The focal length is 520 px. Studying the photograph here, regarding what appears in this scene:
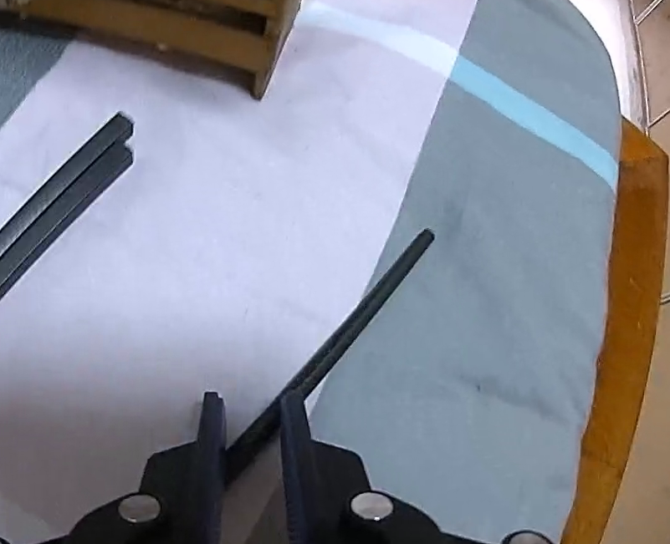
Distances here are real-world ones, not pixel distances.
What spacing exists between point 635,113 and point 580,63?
95.9 cm

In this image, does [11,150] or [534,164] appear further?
[534,164]

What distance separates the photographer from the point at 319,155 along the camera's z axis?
0.15m

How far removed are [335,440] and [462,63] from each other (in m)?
0.14

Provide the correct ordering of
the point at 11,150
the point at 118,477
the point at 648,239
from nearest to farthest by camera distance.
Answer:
1. the point at 118,477
2. the point at 11,150
3. the point at 648,239

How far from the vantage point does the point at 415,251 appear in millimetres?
150

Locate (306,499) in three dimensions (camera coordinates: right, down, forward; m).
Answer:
(-0.004, 0.040, 0.084)

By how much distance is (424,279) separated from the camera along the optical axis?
0.15m

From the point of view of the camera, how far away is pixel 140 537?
6.9cm

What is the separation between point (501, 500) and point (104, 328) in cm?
11.8

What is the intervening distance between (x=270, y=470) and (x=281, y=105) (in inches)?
4.29

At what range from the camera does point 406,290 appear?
0.14 metres

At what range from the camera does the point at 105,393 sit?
4.54 inches

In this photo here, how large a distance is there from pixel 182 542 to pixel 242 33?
5.05 inches

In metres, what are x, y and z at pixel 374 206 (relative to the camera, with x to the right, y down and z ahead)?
(0.012, -0.019, 0.152)

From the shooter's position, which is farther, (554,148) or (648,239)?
(648,239)

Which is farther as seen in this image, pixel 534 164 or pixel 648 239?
pixel 648 239

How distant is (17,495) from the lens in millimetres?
100

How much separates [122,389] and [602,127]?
19.9 cm

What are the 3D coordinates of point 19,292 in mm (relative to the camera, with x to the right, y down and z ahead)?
(-82, 5, 118)

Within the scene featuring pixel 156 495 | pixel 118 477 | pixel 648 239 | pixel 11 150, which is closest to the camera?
pixel 156 495

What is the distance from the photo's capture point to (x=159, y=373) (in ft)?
0.40

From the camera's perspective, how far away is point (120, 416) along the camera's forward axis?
0.376ft
